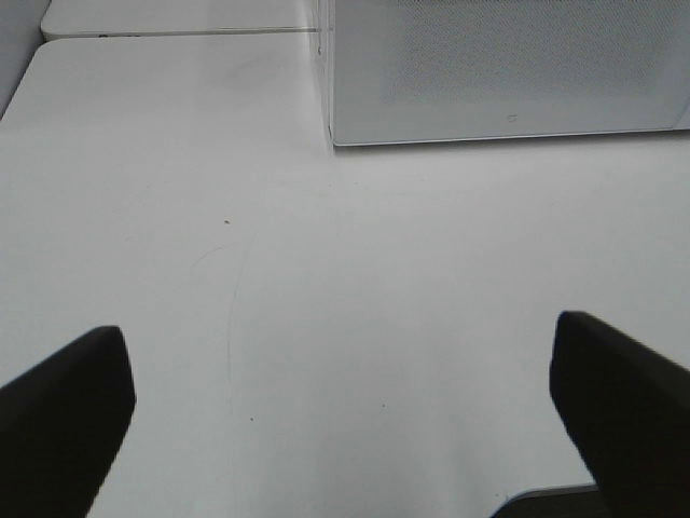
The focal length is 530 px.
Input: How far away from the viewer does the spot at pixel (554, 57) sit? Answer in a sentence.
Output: Relative to the camera, the spot at pixel (554, 57) sits at a depth of 469 mm.
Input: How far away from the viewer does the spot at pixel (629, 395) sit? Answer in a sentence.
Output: Relative to the camera, the spot at pixel (629, 395) sits at a depth of 94 mm.
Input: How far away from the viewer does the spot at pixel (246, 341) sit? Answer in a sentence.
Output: Relative to the camera, the spot at pixel (246, 341) sits at a depth of 399 mm.
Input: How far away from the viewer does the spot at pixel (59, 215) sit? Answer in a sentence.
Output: Relative to the camera, the spot at pixel (59, 215) sits at a depth of 482 mm.
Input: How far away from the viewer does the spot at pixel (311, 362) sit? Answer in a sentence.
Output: Relative to the camera, the spot at pixel (311, 362) sits at a depth of 388 mm.
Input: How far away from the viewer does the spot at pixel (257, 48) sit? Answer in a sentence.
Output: Relative to the camera, the spot at pixel (257, 48) sits at a depth of 668 mm.
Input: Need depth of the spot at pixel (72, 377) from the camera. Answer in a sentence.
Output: The spot at pixel (72, 377) lies at roughly 97 mm from the camera.
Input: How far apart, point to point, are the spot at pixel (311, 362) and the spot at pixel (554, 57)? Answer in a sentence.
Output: The spot at pixel (554, 57) lies at a distance from the spot at pixel (311, 362) of about 333 mm.
